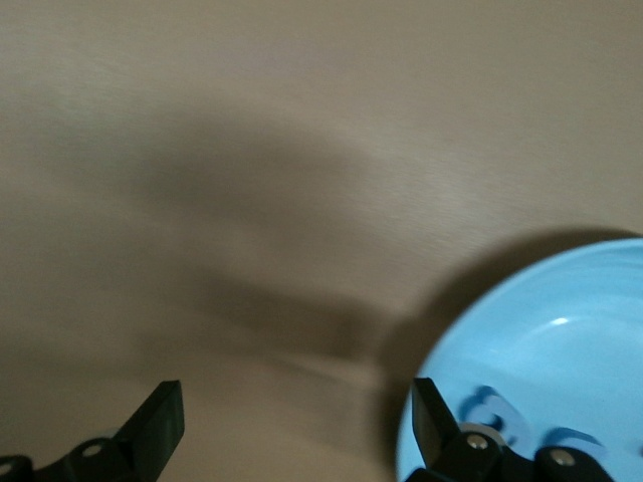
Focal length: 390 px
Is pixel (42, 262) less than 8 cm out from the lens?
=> No
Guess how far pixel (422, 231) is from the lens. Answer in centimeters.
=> That's 18.1 cm.
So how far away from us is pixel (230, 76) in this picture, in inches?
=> Approximately 6.9 in.
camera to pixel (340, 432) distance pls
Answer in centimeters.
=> It's about 19.7 cm away.
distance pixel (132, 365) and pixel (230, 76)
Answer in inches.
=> Roughly 5.9 in.
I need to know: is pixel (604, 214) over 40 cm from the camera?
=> No
